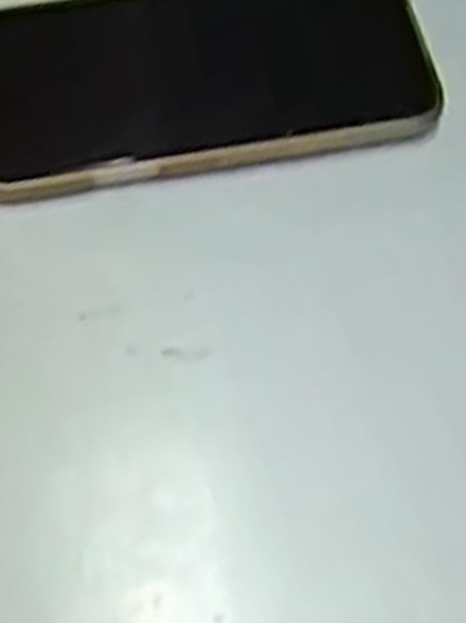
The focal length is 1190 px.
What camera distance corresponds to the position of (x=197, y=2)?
441mm

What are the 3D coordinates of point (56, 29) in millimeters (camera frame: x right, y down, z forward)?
(-63, -100, 430)

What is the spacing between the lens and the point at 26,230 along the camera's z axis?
39.9 cm

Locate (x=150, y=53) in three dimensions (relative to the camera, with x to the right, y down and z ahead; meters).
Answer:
(-0.030, -0.093, 0.437)

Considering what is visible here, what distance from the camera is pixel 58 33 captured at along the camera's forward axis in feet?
1.413

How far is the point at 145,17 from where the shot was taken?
438 mm

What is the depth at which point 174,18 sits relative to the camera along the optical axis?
17.27 inches

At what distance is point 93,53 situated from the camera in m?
0.433

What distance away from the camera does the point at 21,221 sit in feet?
1.307

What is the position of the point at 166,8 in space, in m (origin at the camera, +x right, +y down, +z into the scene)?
(-0.024, -0.109, 0.439)

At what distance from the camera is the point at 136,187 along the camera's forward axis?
40.6 centimetres

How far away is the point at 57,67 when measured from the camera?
43.1 centimetres
